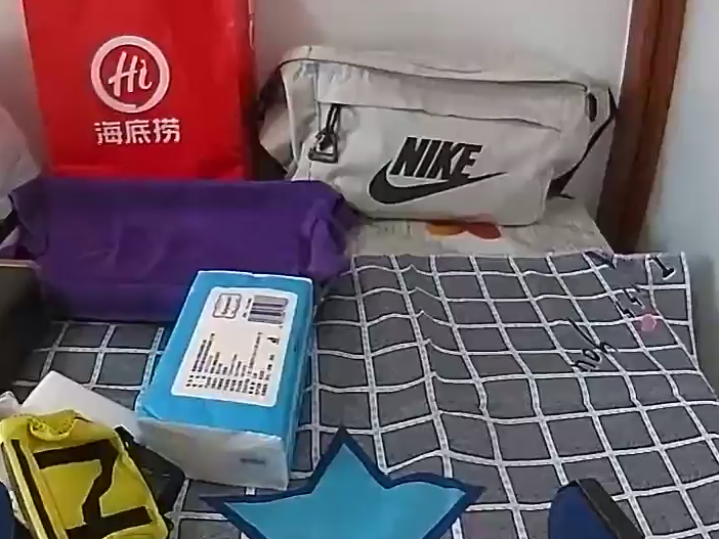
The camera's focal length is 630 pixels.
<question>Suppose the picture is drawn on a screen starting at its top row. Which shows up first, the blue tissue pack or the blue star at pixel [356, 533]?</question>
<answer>The blue tissue pack</answer>
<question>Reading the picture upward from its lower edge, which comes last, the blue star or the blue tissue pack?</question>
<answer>The blue tissue pack</answer>
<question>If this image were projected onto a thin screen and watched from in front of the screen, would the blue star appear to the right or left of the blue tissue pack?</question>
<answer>Right</answer>
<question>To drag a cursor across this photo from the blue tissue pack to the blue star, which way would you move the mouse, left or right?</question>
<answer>Right</answer>
